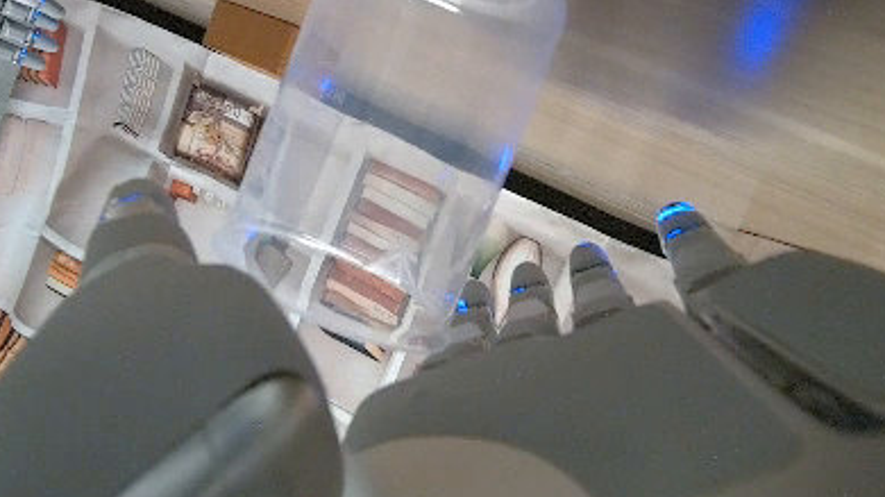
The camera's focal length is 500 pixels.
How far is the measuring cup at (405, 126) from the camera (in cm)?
14.2
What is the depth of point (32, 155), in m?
0.870
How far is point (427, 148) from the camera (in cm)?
13.3
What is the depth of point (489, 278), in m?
0.713
